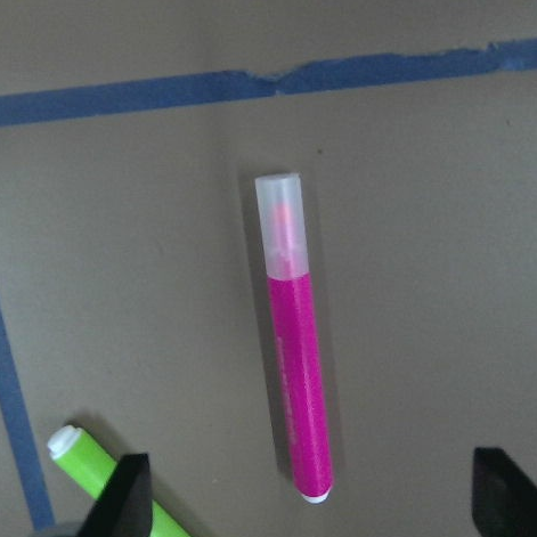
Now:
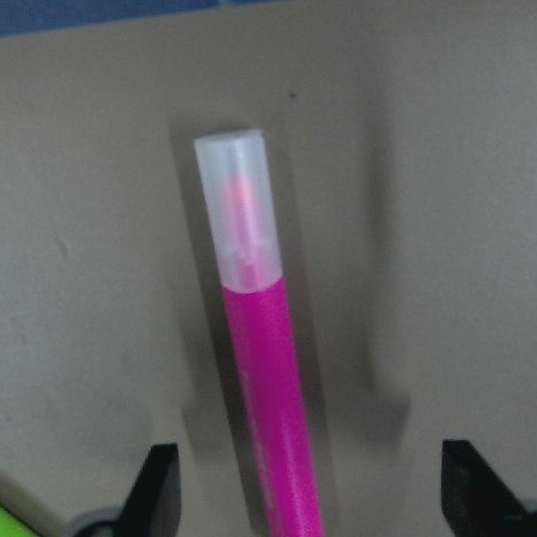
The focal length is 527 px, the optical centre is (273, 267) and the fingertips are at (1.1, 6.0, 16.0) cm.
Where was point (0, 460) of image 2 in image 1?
[99, 403]
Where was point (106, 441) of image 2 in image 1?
[176, 393]
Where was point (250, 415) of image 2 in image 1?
[282, 371]
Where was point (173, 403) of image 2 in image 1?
[228, 362]
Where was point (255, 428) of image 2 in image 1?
[286, 378]
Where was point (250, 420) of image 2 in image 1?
[282, 375]
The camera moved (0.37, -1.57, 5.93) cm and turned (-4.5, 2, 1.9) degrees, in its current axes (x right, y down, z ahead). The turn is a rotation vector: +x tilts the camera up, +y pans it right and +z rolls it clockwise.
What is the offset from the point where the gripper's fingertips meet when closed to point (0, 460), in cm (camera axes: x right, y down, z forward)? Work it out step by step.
Match in image 1: (99, 403)
Lens distortion: small
With the camera's turn undone = (99, 403) rotated by (4.5, -2, -1.9) degrees = (86, 367)
Parallax in y = 367 − 460 = -93 px
Pixels from centre = 367 − 267 = 100 px
Depth = (focal length × move down − pixels from centre × move ahead) ÷ parallax = (527 × (-1.57) − 100 × 5.93) ÷ (-93) = (-827.39 − 593) ÷ (-93) = -1420.39 ÷ (-93) = 15.3 cm
Right of the camera = (x − centre x) × depth ÷ focal length = (0 − 273) × 15.3 ÷ 527 = -7.9 cm
Down from the camera = (y − centre y) × depth ÷ focal length = (460 − 267) × 15.3 ÷ 527 = 5.6 cm
Offset = (right, down, depth) − fingertips = (-7.9, 5.6, 15.3) − (1.1, 6.0, 16.0) = (-9.0, -0.4, -0.7) cm
Between the fingers? no
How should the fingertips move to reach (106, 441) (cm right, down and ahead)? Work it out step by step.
Match in image 1: (176, 393)
Lens distortion: small
With the camera's turn undone = (176, 393) rotated by (4.5, -2, -1.9) degrees = (162, 354)
Parallax in y = 354 − 441 = -87 px
Pixels from centre = 354 − 267 = 87 px
Depth = (focal length × move down − pixels from centre × move ahead) ÷ parallax = (527 × (-1.57) − 87 × 5.93) ÷ (-87) = (-827.39 − 515.91) ÷ (-87) = -1343.3 ÷ (-87) = 15.4 cm
Right of the camera = (x − centre x) × depth ÷ focal length = (106 − 273) × 15.4 ÷ 527 = -4.9 cm
Down from the camera = (y − centre y) × depth ÷ focal length = (441 − 267) × 15.4 ÷ 527 = 5.1 cm
Offset = (right, down, depth) − fingertips = (-4.9, 5.1, 15.4) − (1.1, 6.0, 16.0) = (-6.0, -0.9, -0.6) cm
Between the fingers? no
